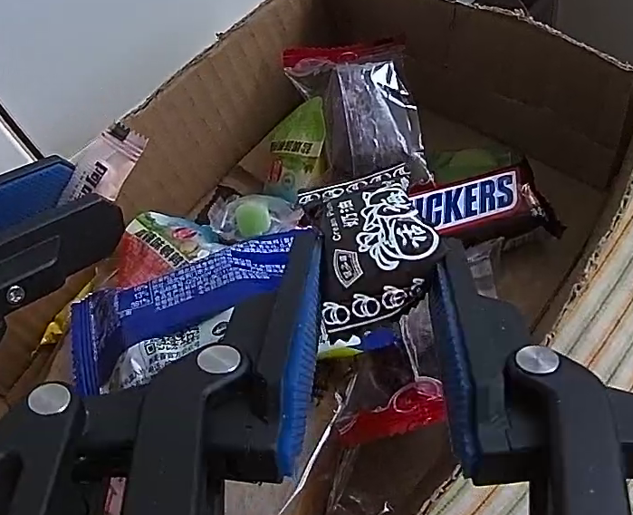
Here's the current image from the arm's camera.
From where the picture was taken, the spot at [470, 225] is about nineteen centimetres away.
The camera sees the spot at [525, 58] at a depth of nineteen centimetres.
Looking through the camera, the spot at [292, 131] is about twenty-three centimetres away.
The spot at [562, 364] lies at roughly eight centimetres from the camera.
The camera's distance to the spot at [134, 176] comes out to twenty-two centimetres.
When the spot at [514, 257] and the spot at [254, 392] are compared by camera distance, the farther is the spot at [514, 257].
